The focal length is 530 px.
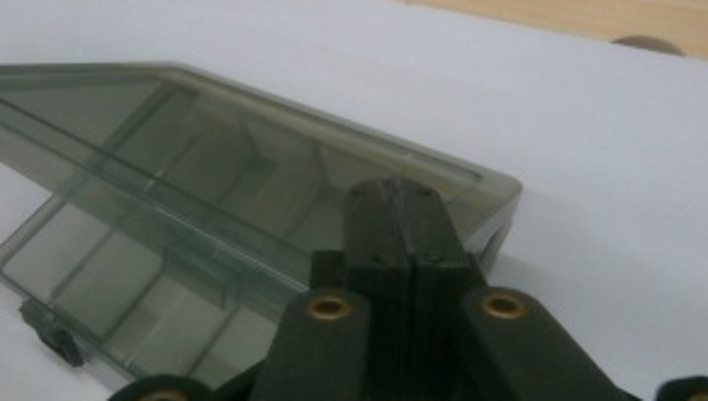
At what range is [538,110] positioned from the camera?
29.3 centimetres

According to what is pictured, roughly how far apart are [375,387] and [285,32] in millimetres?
326

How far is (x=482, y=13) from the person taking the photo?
37.8cm

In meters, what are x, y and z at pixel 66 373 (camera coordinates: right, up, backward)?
(-0.134, -0.080, -0.243)

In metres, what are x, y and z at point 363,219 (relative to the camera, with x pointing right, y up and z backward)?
(0.002, -0.003, -0.090)

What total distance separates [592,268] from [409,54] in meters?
0.171

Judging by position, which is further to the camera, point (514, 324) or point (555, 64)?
point (555, 64)

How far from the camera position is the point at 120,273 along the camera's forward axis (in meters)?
0.262

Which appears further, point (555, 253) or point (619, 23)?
point (619, 23)

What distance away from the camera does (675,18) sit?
346 millimetres

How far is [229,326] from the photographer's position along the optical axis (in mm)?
242

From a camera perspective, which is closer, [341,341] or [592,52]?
[341,341]

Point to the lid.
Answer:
[190,149]

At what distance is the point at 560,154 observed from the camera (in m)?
0.274

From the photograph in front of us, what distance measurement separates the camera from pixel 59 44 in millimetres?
397

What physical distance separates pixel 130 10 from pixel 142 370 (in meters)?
0.298

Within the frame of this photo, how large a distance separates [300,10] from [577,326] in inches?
10.96

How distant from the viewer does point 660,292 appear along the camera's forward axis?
22.7 cm
